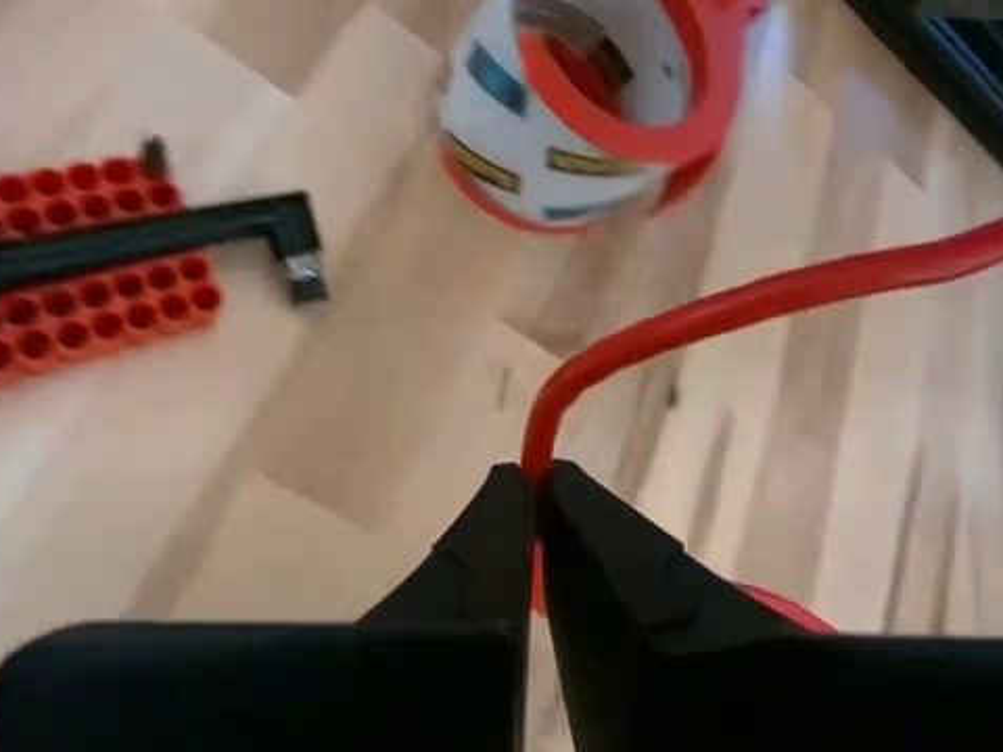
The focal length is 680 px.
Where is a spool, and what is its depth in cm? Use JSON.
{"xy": [590, 105], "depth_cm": 19.1}
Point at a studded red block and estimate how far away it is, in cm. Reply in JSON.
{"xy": [1, 341], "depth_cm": 14.9}
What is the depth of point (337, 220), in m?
0.210
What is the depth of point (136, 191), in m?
0.170
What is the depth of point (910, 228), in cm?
36.1
